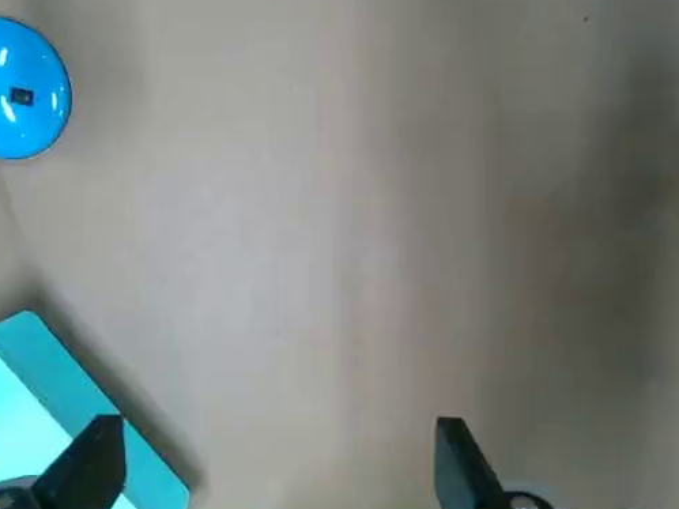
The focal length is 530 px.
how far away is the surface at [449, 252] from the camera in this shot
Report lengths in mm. 584 mm
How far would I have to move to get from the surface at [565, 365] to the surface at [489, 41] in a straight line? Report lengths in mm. 368 mm
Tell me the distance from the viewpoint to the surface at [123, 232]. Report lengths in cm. 57.3 cm
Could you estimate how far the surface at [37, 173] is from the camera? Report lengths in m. 0.556 m
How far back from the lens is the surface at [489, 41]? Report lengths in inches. 21.0 in
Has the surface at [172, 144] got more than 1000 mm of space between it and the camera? no
